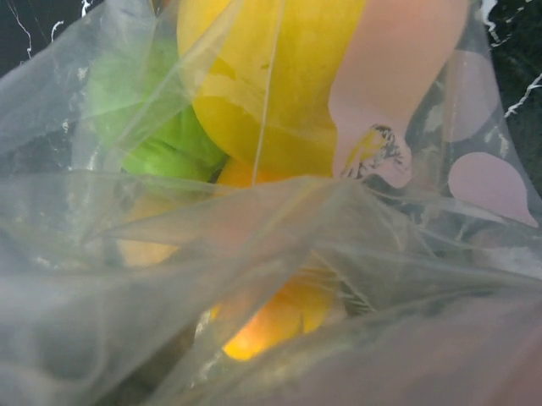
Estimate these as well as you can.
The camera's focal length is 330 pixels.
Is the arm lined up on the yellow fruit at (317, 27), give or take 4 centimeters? nope
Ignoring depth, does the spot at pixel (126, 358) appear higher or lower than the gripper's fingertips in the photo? lower
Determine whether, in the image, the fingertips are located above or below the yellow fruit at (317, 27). below
